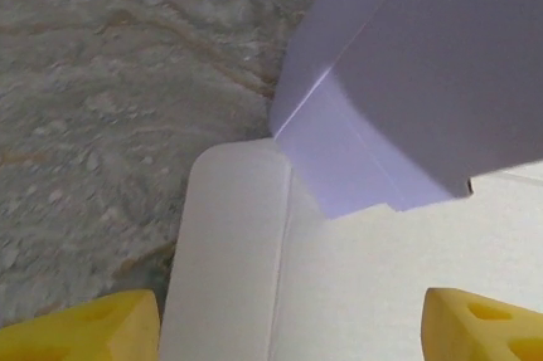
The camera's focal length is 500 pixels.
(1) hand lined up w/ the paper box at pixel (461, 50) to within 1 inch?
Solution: No
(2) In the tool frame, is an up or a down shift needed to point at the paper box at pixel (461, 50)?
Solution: Up
